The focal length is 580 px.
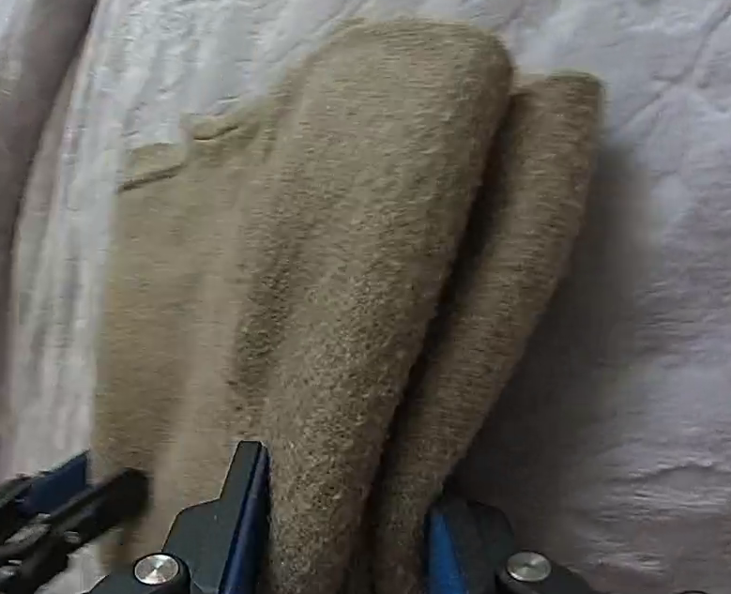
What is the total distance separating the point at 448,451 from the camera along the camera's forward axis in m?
0.102

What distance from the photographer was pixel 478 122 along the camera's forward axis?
109 mm

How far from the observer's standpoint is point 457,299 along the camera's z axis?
107mm

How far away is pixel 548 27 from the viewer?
13.8cm

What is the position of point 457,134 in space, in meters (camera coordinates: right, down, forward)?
(0.018, -0.031, 0.108)

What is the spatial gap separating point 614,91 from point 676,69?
0.055 feet

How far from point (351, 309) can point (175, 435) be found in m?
0.116

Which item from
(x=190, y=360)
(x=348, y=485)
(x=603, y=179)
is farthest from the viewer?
(x=190, y=360)

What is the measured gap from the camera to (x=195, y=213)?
0.211m

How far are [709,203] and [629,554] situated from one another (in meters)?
0.079

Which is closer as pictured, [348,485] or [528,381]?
[348,485]

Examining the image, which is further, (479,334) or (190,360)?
(190,360)

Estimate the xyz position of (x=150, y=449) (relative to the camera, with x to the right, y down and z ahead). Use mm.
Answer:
(-80, 57, 201)

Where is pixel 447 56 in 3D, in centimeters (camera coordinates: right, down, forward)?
(1.8, -5.2, 11.8)

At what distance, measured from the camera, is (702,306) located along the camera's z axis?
0.108 meters

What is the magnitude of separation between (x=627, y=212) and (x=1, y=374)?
68.2 centimetres

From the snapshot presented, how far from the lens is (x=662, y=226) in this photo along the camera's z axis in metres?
0.113

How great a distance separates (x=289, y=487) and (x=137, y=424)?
0.132 m

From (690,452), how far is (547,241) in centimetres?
5.5

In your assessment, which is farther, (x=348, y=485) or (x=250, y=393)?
(x=250, y=393)

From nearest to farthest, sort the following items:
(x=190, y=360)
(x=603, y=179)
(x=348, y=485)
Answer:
(x=348, y=485) → (x=603, y=179) → (x=190, y=360)

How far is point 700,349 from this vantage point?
108 mm

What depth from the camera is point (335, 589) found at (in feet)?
0.306
